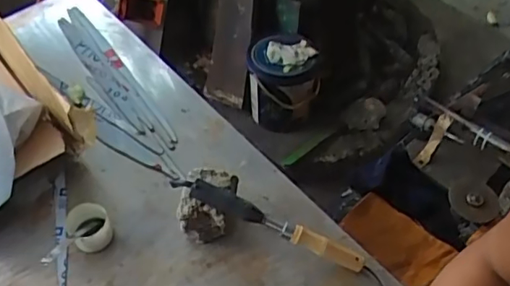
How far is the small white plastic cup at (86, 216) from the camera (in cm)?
93.4
